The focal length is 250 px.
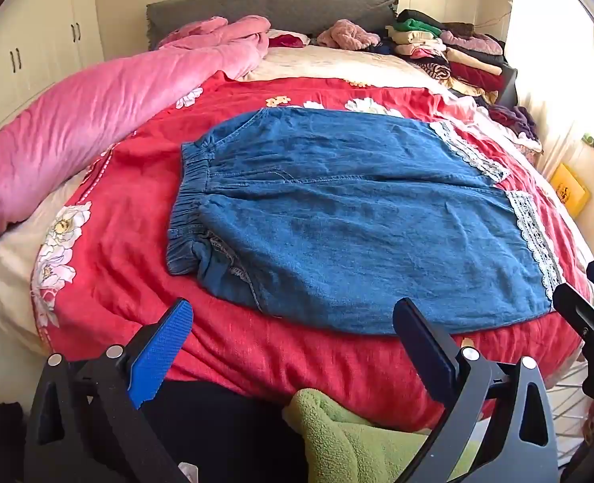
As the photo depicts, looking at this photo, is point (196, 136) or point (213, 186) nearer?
point (213, 186)

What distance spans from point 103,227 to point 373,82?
2.824 ft

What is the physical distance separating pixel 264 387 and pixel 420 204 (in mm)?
247

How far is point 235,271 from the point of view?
0.196 m

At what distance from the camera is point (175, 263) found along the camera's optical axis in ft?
0.662

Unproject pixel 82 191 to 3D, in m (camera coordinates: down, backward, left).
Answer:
(-0.082, -0.292, 0.364)

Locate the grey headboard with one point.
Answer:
(271, 3)

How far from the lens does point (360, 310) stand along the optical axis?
0.582 feet

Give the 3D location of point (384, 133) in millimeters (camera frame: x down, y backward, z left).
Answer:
(-179, -363, -146)

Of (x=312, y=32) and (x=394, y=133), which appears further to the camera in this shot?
(x=312, y=32)

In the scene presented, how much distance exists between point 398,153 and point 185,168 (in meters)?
0.308

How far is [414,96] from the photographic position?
0.482 meters

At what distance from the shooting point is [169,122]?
0.367 metres

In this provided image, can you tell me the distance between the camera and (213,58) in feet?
1.833

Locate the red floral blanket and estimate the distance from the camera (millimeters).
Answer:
(131,259), 208 millimeters

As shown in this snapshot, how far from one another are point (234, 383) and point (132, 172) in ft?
1.140

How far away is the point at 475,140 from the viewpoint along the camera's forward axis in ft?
1.347

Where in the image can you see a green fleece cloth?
(351,438)

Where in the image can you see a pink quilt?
(91,115)

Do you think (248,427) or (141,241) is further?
(141,241)

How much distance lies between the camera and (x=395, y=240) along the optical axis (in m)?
0.226
